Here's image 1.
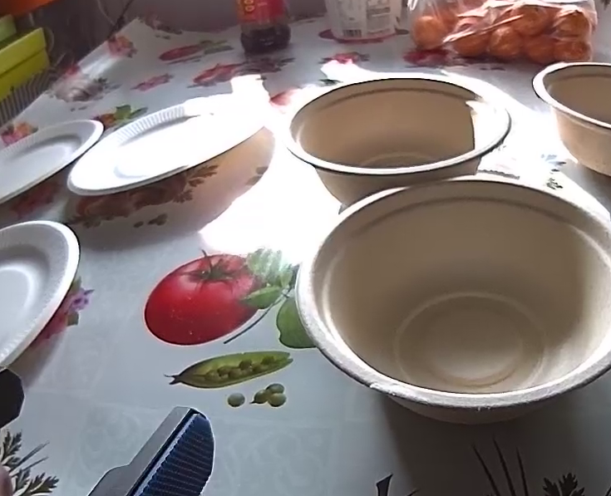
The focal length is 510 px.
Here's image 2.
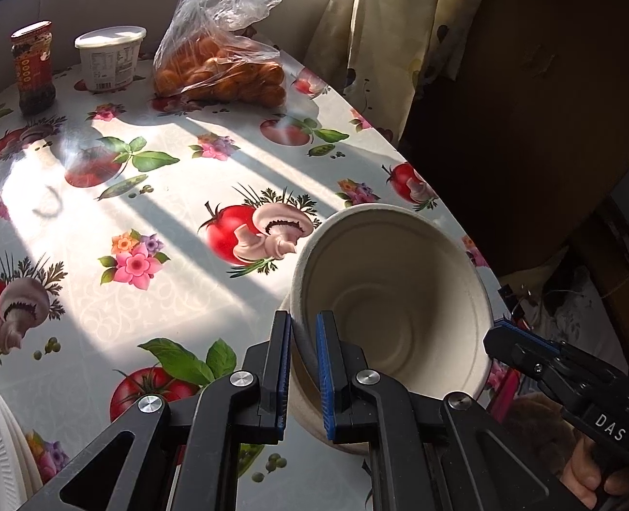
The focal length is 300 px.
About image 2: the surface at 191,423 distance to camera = 6.5 centimeters
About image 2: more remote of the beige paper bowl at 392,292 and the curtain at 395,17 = The curtain
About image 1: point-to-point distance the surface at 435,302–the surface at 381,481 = 9.2 centimeters
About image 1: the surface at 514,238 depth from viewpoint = 22.1 centimeters
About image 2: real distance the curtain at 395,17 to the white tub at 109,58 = 51.6 centimeters
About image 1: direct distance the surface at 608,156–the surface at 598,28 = 38.1 centimeters
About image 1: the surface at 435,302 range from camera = 23.1 centimeters
